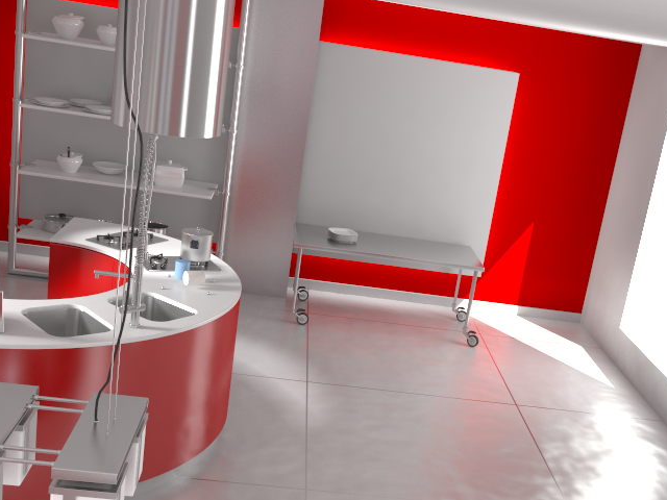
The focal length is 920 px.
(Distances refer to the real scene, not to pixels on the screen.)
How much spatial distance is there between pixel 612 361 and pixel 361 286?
7.72 feet

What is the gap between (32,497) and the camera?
433 centimetres

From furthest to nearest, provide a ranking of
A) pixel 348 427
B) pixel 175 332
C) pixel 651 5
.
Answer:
pixel 348 427 > pixel 175 332 > pixel 651 5

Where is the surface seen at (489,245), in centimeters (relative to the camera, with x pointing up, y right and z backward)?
(4, 144, -846)

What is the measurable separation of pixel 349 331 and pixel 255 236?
1215mm

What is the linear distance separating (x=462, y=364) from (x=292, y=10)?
3129 mm

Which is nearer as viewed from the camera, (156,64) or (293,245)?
(156,64)

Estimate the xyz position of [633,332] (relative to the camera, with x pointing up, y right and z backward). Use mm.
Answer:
(-689, 2502, -7550)

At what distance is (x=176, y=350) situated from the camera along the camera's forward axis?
458cm

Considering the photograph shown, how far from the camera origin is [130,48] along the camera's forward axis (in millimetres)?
5278

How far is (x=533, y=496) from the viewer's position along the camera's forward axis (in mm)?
5185

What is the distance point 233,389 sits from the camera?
612 cm

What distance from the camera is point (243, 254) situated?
26.4 feet

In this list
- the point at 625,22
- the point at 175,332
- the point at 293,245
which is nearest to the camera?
the point at 625,22

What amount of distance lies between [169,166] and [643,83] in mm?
4058

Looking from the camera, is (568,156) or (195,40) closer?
(195,40)

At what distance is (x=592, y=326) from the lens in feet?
27.2

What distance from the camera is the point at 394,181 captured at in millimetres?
7992

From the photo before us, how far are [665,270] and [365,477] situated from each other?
3.67 m

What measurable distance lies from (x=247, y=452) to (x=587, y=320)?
431 centimetres

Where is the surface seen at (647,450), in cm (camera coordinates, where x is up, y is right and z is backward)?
(-134, 210, -601)

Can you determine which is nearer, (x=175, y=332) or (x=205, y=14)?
(x=175, y=332)

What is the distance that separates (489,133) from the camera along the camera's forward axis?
790 cm
